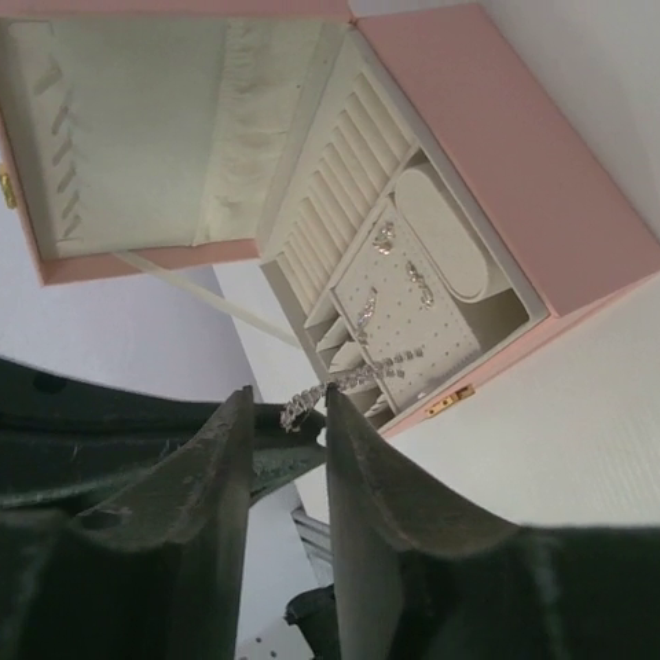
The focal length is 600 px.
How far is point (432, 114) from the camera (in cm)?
26.5
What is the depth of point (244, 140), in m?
0.366
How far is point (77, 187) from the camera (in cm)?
36.7
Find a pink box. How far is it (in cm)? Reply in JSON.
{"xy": [296, 134], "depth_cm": 35.4}
